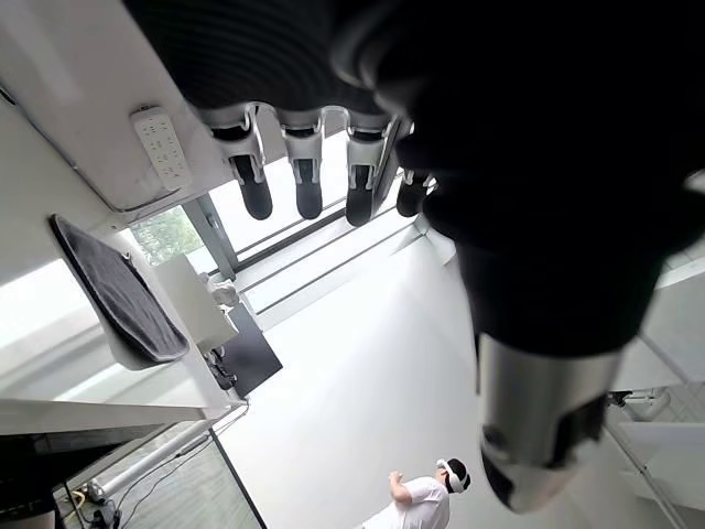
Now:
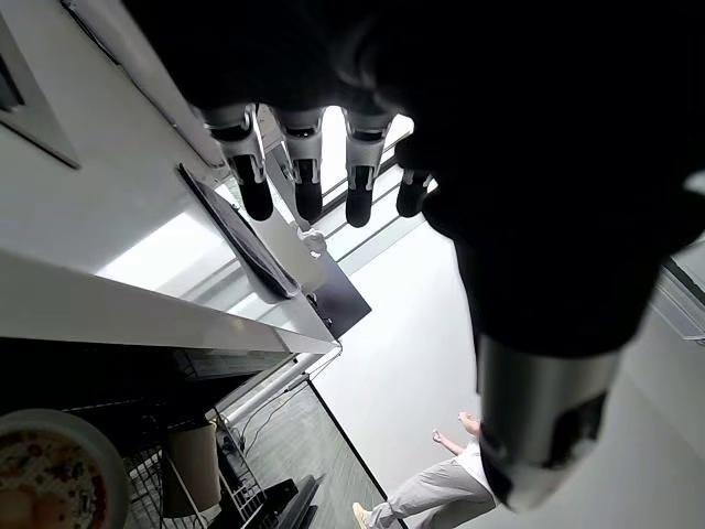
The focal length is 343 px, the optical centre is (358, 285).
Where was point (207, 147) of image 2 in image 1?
[114, 191]
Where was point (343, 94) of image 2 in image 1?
on the gripper
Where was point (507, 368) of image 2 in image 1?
on the gripper
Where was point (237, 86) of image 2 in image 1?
on the gripper
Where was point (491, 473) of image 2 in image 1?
on the gripper
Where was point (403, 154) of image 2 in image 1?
on the gripper
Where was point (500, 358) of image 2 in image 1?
on the gripper
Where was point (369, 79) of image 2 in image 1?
on the gripper
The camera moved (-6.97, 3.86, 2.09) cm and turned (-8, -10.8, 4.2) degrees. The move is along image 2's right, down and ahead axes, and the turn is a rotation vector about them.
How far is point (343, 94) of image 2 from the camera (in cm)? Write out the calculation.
Match in image 1: it moves with the camera, so can't triangulate
Estimated depth ≈ 7.2 cm
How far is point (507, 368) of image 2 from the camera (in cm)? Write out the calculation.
Match in image 1: it moves with the camera, so can't triangulate
Estimated depth ≈ 7.8 cm
